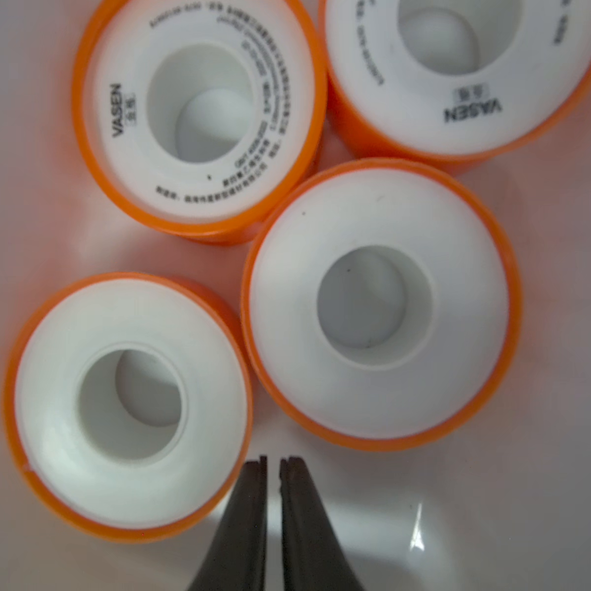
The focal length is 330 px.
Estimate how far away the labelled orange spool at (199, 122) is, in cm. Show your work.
Real span ≈ 7.0 cm
Edges: (73, 122), (323, 122)
Span in the image = 323 - 73 = 250 px
Depth = focal length * real span / span in the image = 330 * 7.0 / 250 = 9.2 cm
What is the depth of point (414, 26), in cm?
10.4
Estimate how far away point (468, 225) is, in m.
0.086
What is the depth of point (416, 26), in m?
0.104
